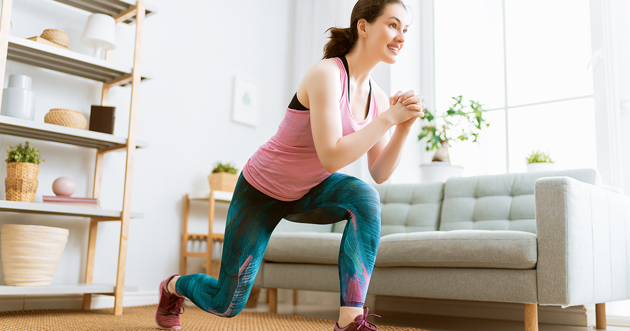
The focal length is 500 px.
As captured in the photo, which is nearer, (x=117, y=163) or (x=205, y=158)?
(x=117, y=163)

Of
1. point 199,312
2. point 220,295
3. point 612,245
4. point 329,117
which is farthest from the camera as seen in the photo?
point 199,312

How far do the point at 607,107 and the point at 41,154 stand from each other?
3.18m

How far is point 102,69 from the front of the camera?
8.72ft

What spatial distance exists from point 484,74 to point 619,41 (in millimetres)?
953

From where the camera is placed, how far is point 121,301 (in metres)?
2.50

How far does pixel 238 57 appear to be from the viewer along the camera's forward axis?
383 cm

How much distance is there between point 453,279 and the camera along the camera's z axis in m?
2.06

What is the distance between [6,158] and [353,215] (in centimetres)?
194

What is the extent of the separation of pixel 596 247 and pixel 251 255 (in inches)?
55.3

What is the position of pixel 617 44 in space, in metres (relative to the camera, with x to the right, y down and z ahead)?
(1.76, -0.70, 2.88)

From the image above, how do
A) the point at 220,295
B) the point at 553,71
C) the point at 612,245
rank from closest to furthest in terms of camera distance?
the point at 220,295, the point at 612,245, the point at 553,71

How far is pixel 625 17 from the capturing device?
2871 millimetres

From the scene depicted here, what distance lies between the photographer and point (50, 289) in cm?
225

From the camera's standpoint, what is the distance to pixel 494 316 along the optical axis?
2.62 m

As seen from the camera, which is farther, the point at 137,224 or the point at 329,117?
the point at 137,224

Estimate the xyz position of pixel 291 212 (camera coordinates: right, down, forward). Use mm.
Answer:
(-70, 140, 1485)

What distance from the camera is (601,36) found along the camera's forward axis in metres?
2.99

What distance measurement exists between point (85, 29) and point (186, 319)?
1.64 m

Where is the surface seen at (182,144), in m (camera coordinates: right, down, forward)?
(-0.90, -0.14, 3.36)

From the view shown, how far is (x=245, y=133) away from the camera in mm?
3826

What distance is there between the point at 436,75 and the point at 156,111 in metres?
2.14

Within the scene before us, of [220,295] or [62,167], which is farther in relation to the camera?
[62,167]
